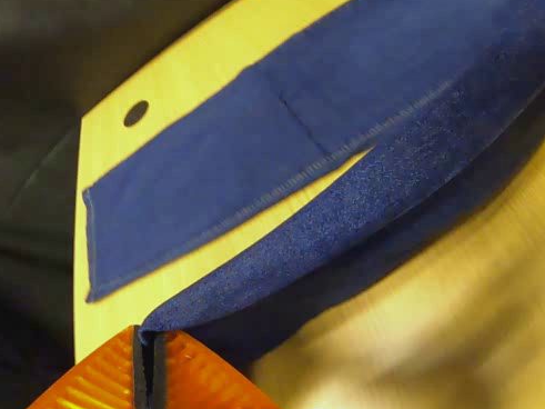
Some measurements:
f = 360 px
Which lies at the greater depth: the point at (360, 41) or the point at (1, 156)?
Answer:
As for the point at (360, 41) and the point at (1, 156), the farther away is the point at (1, 156).
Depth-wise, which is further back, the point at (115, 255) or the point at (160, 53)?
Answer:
For the point at (115, 255) versus the point at (160, 53), the deeper object is the point at (160, 53).
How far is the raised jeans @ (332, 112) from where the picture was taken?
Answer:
As far as I can tell, the raised jeans @ (332, 112) are 33.7 centimeters from the camera.
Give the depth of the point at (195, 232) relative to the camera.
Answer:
The distance from the camera to the point at (195, 232) is 34.4 centimeters.
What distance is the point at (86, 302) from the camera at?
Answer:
Looking through the camera, the point at (86, 302) is about 36.5 centimeters away.
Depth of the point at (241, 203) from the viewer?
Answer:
The camera is separated from the point at (241, 203) by 33.7 centimeters.
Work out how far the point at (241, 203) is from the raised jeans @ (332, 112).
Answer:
The point at (241, 203) and the raised jeans @ (332, 112) are 13.4 centimeters apart.
